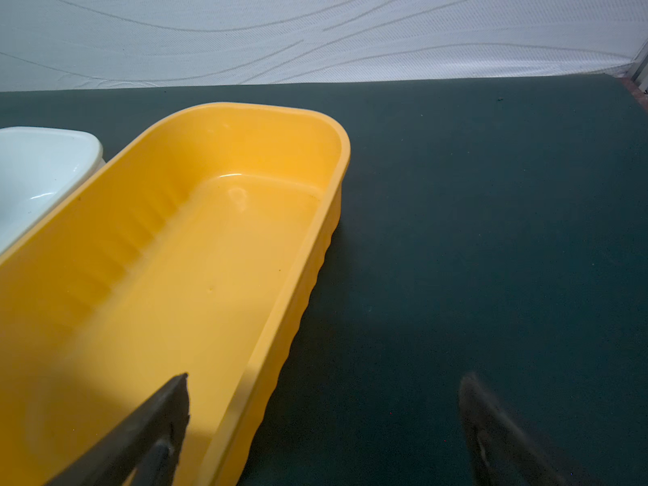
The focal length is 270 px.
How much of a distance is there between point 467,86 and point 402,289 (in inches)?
10.65

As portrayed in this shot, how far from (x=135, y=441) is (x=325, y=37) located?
40.8cm

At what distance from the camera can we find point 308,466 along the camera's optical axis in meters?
0.138

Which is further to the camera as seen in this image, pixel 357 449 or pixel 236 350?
pixel 236 350

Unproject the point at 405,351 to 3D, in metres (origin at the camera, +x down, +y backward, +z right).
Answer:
(0.059, -0.162, 0.048)

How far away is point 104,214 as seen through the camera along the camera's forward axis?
0.188m

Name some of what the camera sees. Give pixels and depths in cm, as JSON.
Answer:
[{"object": "yellow tub", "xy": [157, 260], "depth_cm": 21.6}]

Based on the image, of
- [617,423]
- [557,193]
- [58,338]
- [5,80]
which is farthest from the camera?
[5,80]

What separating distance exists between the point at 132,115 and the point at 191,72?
107 millimetres

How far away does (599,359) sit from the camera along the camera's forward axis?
0.149 meters

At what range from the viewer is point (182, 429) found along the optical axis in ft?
0.303

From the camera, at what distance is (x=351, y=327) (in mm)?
174

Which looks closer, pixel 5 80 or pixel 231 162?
pixel 231 162

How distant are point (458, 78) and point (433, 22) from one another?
6.8cm

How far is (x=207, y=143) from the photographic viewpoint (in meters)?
0.237

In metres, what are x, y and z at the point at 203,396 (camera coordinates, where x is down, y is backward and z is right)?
(0.082, -0.158, -0.069)

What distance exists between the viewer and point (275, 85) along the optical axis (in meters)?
0.373

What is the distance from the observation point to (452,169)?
24.3cm
